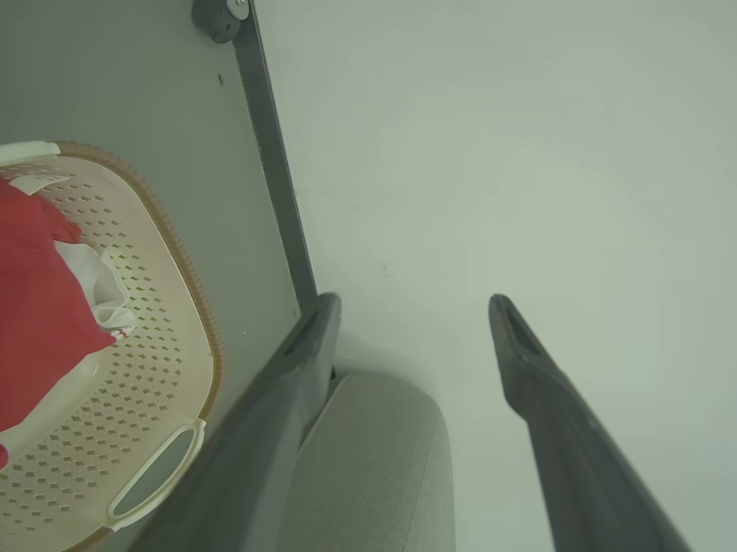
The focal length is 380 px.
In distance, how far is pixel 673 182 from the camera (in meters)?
0.475

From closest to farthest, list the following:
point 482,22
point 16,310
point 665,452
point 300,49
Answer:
point 16,310 < point 482,22 < point 300,49 < point 665,452

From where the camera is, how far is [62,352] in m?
0.378

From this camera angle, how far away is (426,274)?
2.242 ft

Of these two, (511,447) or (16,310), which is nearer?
(16,310)

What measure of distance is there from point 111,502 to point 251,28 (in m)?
0.639

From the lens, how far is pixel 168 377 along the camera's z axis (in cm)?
43.9

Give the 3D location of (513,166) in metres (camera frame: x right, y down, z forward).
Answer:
(0.221, -0.166, 0.549)

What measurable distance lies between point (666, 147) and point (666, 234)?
0.127 meters

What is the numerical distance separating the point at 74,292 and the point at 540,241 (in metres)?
0.600

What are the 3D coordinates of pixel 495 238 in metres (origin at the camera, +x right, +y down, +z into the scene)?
(0.213, -0.064, 0.606)

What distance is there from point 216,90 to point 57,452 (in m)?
0.513

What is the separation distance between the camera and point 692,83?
1.387 ft

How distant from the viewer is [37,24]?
380 millimetres

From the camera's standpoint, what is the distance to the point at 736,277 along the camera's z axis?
487mm

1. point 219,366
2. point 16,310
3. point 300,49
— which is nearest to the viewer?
point 16,310

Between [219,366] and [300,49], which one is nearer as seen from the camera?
[219,366]

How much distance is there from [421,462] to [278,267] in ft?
1.507

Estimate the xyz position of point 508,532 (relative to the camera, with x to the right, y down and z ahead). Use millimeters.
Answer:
(382, 707, 942)

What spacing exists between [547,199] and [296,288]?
51.5 cm

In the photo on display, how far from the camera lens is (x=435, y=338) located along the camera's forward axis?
2.428ft

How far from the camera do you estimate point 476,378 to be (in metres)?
0.746

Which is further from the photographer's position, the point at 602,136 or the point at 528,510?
the point at 528,510
